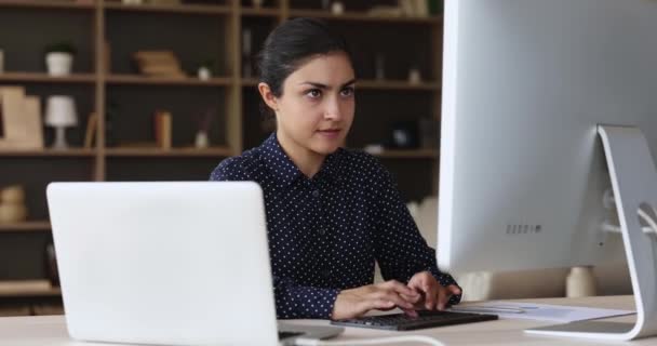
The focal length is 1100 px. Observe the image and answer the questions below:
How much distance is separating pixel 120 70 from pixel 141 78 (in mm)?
302

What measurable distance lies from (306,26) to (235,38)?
350 centimetres

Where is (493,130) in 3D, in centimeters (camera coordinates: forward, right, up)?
(154, 23, 6)

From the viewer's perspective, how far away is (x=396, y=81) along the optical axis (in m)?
6.08

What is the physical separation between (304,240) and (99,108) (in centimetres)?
347

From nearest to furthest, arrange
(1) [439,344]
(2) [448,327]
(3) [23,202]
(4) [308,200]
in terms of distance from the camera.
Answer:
(1) [439,344] → (2) [448,327] → (4) [308,200] → (3) [23,202]

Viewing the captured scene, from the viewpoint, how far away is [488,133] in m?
1.54

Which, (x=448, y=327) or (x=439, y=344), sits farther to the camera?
(x=448, y=327)

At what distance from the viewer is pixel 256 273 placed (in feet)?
4.77

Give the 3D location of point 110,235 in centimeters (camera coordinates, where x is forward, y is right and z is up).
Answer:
(155, -31, -9)

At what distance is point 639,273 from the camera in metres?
1.62

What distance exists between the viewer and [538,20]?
1.57 metres

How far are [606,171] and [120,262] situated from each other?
0.74 m

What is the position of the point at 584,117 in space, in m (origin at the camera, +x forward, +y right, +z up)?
(1.63, 0.38, 0.08)

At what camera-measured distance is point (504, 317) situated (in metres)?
1.90

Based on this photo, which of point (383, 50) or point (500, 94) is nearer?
point (500, 94)

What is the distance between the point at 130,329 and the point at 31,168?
4.30 m

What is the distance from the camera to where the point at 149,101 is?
19.1ft

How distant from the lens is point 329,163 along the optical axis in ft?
7.48

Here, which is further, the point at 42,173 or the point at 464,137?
the point at 42,173

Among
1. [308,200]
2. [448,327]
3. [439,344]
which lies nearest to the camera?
[439,344]

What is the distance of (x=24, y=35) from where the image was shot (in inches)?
222

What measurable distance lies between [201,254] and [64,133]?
14.5 ft
